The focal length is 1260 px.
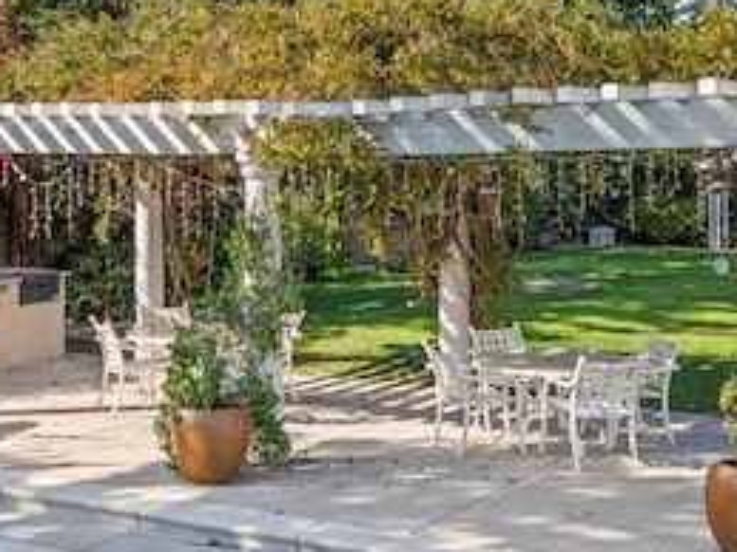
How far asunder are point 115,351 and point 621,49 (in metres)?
4.52

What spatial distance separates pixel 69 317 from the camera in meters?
15.8

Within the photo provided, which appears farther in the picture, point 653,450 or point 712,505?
point 653,450

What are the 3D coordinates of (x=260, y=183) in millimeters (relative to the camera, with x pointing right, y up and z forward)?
(-761, 652, 8805)

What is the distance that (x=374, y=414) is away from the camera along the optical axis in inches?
406

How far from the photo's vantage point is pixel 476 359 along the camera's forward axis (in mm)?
8753

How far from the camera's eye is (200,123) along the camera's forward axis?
29.4ft

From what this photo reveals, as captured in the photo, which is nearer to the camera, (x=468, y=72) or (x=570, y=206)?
(x=468, y=72)

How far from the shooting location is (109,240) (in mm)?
15566

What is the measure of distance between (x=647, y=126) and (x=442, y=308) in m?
3.48

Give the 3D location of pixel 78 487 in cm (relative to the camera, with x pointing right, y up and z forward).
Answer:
(-180, -131, 776)

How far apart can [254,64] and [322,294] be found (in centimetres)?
1089

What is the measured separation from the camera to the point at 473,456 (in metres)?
8.60

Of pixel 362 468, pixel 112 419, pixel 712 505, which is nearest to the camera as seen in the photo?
pixel 712 505

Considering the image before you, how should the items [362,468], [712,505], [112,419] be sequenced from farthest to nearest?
[112,419]
[362,468]
[712,505]

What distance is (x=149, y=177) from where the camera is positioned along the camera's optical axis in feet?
40.5

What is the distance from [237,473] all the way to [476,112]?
2712mm

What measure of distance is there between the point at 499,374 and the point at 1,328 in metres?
6.10

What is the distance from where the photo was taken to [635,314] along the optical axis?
1628cm

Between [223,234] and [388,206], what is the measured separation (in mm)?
4757

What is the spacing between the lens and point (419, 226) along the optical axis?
410 inches

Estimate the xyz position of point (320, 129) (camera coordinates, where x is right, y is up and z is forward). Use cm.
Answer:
(-33, 99, 842)

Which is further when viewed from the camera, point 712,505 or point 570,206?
point 570,206
